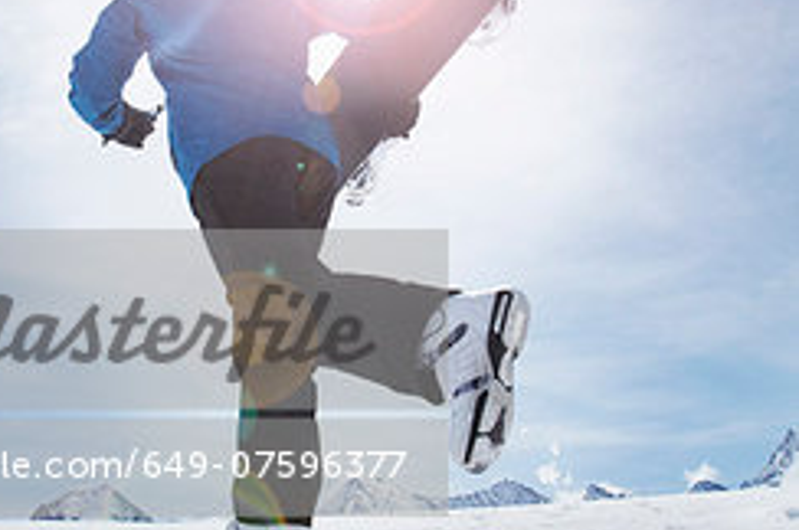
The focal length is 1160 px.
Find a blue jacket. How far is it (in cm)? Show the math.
Pixel: (214, 50)
Edge pixels: (76, 57), (358, 21)
Span in the image = √((358 − 76)² + (57 − 21)²) = 284 px
Physical span ≈ 57.9 cm
Depth = focal length × physical span ÷ span in the image = 1160 × 57.9 ÷ 284 = 236.5 cm
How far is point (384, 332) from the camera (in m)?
2.135
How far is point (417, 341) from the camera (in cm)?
212.2
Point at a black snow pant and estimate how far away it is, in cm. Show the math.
Pixel: (299, 305)
Edge pixels: (276, 139), (309, 521)
Span in the image = √((309 − 276)² + (521 − 139)²) = 383 px
Physical span ≈ 71.4 cm
Depth = focal length × physical span ÷ span in the image = 1160 × 71.4 ÷ 383 = 216.3 cm
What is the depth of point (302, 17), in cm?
239.6
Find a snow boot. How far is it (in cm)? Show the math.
Pixel: (476, 368)
Edge pixels: (473, 472), (479, 292)
Span in the image = √((479 − 473)² + (472 − 292)²) = 180 px
Physical span ≈ 30.8 cm
Depth = focal length × physical span ÷ span in the image = 1160 × 30.8 ÷ 180 = 198.5 cm
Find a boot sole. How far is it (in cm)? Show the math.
Pixel: (499, 384)
Edge pixels: (479, 472), (515, 292)
Span in the image = √((515 − 479)² + (472 − 292)²) = 184 px
Physical span ≈ 31.4 cm
Depth = focal length × physical span ÷ span in the image = 1160 × 31.4 ÷ 184 = 198.0 cm
